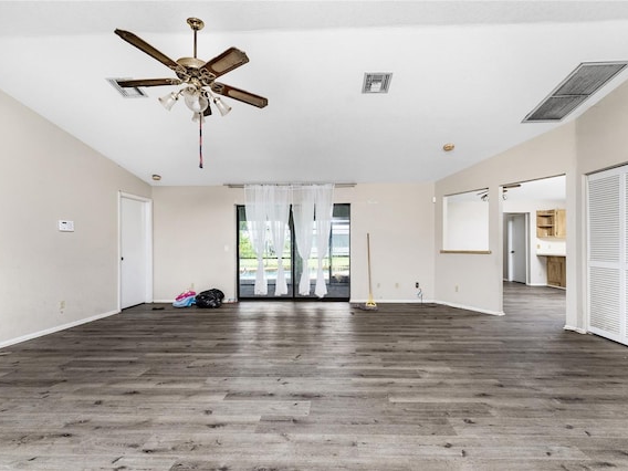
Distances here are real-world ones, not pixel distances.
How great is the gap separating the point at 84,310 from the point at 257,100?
418 centimetres

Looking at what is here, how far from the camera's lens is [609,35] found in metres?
2.62

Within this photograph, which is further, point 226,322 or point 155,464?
point 226,322

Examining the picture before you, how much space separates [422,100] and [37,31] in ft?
12.1

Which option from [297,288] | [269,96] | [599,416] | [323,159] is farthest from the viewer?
[297,288]

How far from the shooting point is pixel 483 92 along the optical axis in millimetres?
3311

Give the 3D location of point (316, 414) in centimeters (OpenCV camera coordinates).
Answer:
(2, 120, 208)

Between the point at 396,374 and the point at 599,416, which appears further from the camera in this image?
the point at 396,374

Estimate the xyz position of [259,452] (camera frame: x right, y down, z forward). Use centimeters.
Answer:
(-30, 120, 172)

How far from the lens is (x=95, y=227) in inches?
192

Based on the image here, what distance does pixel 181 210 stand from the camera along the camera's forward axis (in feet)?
20.2

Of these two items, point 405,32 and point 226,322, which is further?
point 226,322

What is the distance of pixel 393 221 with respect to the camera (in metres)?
5.92

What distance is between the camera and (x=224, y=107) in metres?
2.68

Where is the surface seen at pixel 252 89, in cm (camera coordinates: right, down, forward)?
(-65, -156, 331)

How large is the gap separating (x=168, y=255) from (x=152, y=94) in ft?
11.4

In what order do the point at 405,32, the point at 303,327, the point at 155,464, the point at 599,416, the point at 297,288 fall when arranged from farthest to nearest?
the point at 297,288 → the point at 303,327 → the point at 405,32 → the point at 599,416 → the point at 155,464

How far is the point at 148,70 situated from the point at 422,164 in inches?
158

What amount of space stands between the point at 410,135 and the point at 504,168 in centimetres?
168

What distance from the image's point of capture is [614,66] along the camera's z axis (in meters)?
3.00

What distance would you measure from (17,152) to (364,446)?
4762mm

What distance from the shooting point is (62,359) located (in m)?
3.14

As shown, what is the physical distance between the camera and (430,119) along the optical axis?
3837mm
